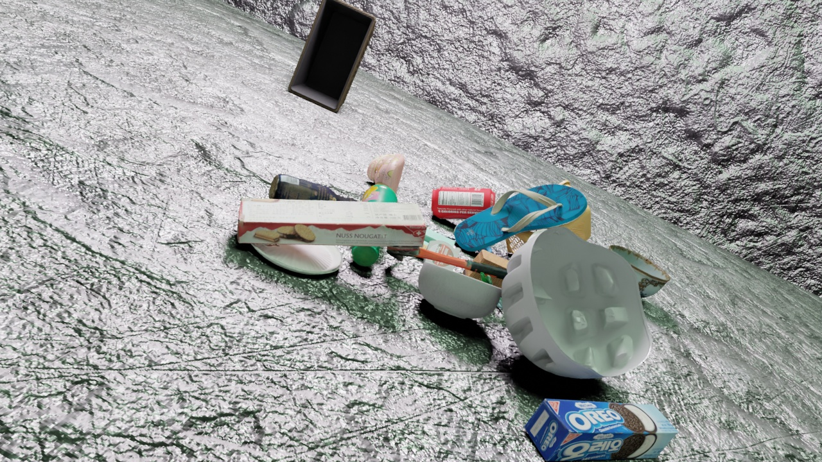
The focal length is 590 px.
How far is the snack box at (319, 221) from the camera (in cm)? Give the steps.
Opposite edges: (237, 221), (425, 225)
Actual span ≈ 28.2 cm
Span in pixels = √((425 - 237)² + (225 - 221)²) = 188 px
Distance = focal length · actual span / span in pixels = 590 · 28.2 / 188 = 88.5 cm
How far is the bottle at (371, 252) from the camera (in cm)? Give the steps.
Opposite edges: (384, 184), (358, 266)
Actual span ≈ 15.2 cm
Span in pixels = √((384 - 358)² + (266 - 184)²) = 86 px
Distance = focal length · actual span / span in pixels = 590 · 15.2 / 86 = 104.3 cm
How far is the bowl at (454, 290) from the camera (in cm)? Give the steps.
Opposite edges: (418, 278), (496, 305)
Actual span ≈ 13.1 cm
Span in pixels = √((496 - 418)² + (305 - 278)²) = 83 px
Distance = focal length · actual span / span in pixels = 590 · 13.1 / 83 = 93.1 cm
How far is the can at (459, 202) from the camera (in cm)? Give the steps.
Opposite edges: (431, 200), (494, 203)
Actual span ≈ 14.6 cm
Span in pixels = √((494 - 431)² + (203 - 200)²) = 63 px
Distance = focal length · actual span / span in pixels = 590 · 14.6 / 63 = 136.7 cm
